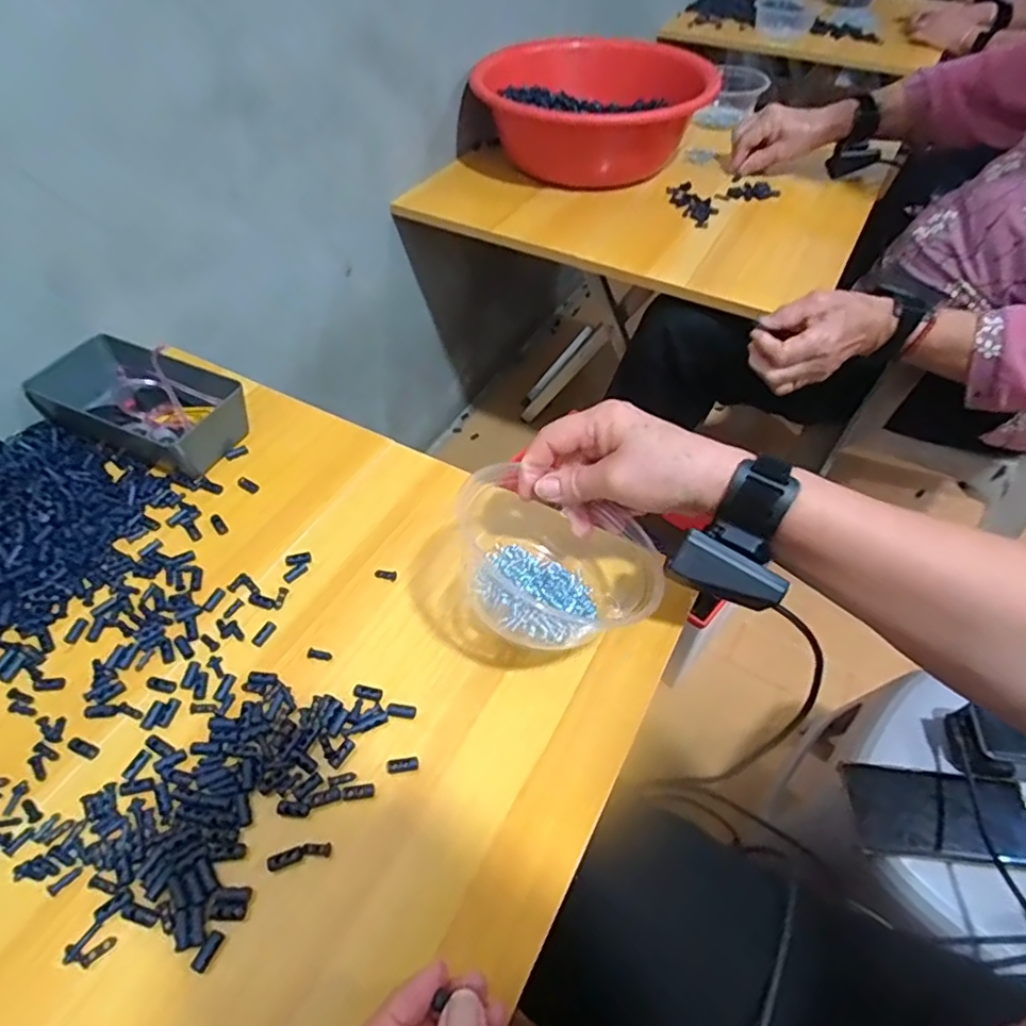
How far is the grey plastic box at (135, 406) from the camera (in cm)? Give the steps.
Opposite edges: (42, 369), (239, 442)
Physical span ≈ 19.2 cm
Apparent span = √((239 - 42)² + (442 - 369)²) = 210 px
Focal length ≈ 610 px
Distance = focal length · physical span / apparent span = 610 · 19.2 / 210 = 55.8 cm
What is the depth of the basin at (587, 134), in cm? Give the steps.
Opposite edges: (468, 85), (721, 85)
Physical span ≈ 38.5 cm
Apparent span = 721 - 468 = 253 px
Distance = focal length · physical span / apparent span = 610 · 38.5 / 253 = 92.8 cm
